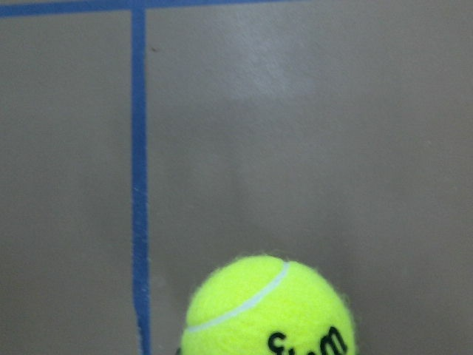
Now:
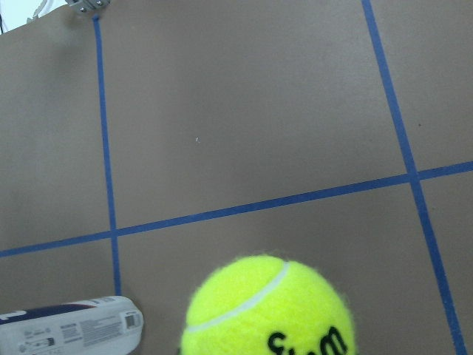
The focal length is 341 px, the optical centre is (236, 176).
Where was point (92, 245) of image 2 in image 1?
out of view
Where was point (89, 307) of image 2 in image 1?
out of view
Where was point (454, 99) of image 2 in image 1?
out of view
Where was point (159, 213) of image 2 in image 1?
out of view
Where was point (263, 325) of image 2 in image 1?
moved
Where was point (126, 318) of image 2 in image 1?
out of view
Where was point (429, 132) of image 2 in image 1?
out of view
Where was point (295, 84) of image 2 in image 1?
out of view
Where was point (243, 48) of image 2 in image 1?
out of view
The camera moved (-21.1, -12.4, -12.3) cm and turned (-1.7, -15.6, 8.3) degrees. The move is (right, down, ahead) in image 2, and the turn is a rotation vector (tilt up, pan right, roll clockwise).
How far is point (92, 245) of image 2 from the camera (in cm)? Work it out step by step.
Same point in image 1: out of view, so can't triangulate
Depth by eye ≈ 49.0 cm
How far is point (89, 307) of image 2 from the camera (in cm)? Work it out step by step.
Same point in image 1: out of view, so can't triangulate
Depth by eye ≈ 38.7 cm
